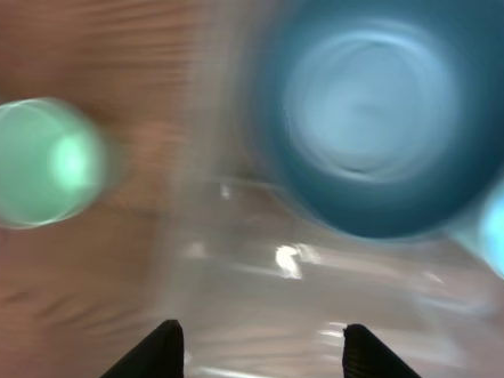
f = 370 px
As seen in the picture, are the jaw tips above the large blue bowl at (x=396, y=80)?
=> No.
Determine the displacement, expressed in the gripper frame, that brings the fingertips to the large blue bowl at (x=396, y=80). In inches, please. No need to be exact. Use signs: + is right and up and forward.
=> [4, 1, 9]
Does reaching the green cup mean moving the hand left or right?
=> left
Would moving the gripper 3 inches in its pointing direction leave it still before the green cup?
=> Yes.
